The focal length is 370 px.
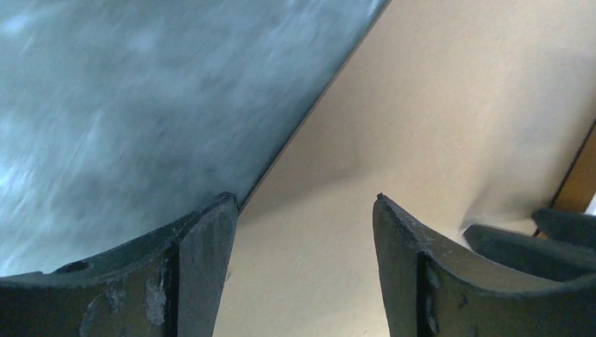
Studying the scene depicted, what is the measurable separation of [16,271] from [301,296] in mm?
118

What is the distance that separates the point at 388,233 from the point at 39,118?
0.366 ft

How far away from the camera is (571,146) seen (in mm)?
245

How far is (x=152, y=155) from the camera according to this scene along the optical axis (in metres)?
0.133

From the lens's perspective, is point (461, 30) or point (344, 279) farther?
point (344, 279)

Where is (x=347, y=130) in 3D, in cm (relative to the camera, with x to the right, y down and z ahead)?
(2.2, -1.7, 16.2)

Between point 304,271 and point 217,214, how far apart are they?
7.4cm

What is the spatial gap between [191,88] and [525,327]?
0.116 metres

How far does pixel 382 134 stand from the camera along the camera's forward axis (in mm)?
171

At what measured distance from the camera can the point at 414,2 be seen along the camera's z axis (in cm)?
15.1

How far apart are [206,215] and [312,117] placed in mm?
61

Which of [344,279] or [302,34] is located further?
[344,279]

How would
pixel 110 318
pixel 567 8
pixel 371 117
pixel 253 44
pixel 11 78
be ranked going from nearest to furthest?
pixel 110 318 → pixel 11 78 → pixel 253 44 → pixel 371 117 → pixel 567 8

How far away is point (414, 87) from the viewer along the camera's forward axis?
0.169 m

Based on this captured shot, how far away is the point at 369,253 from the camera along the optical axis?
201 millimetres

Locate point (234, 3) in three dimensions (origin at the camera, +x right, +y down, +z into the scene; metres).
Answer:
(-0.021, -0.055, 0.124)

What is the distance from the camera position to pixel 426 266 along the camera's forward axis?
78 mm

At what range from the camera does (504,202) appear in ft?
0.775

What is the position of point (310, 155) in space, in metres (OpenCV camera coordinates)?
(0.005, -0.006, 0.159)

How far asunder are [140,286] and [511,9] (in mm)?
197

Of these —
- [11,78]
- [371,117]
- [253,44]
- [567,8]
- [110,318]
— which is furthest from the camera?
[567,8]

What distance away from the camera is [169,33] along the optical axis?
0.391ft

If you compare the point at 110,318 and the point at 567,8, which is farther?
the point at 567,8
